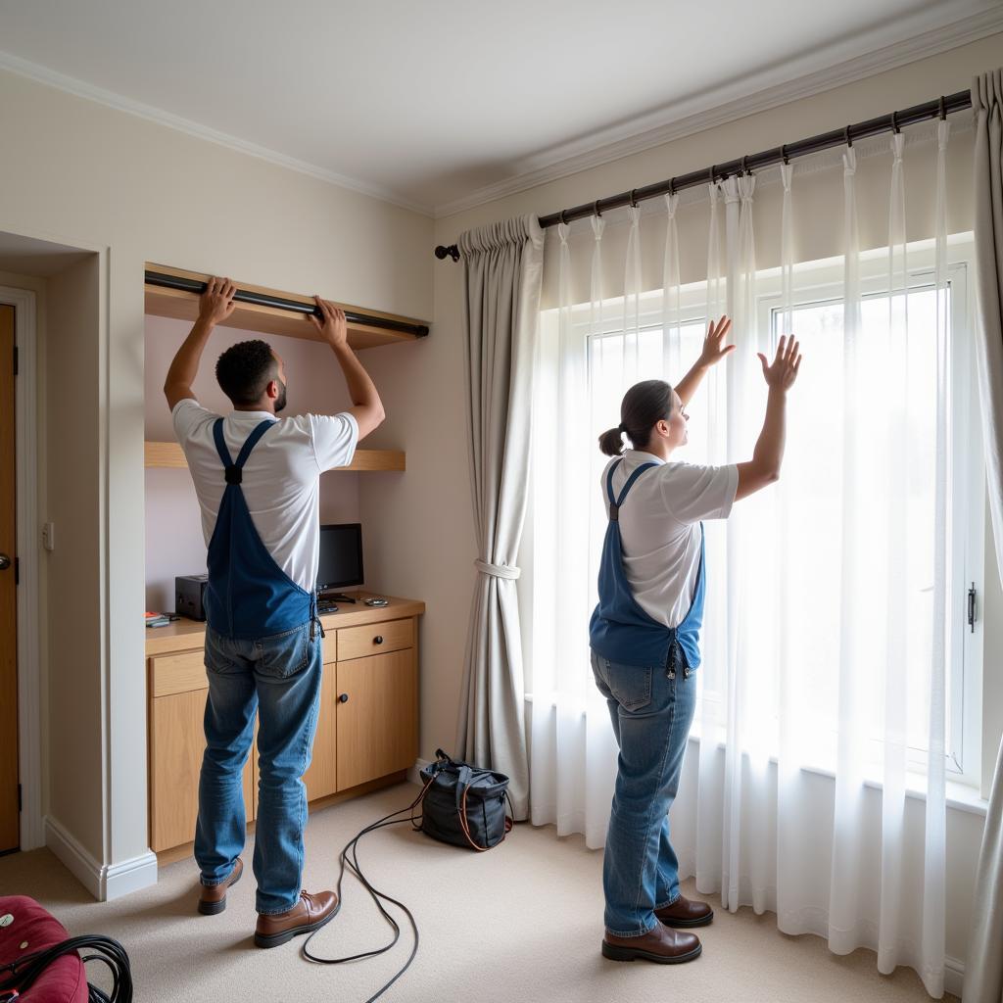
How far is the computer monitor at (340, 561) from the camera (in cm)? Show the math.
Edges: (340, 524), (340, 588)
Real size ≈ 30.8 cm
Apparent size = 588 − 524 = 64 px
Focal length ≈ 780 px
Distance = focal length × real size ÷ apparent size = 780 × 30.8 ÷ 64 = 375.4 cm
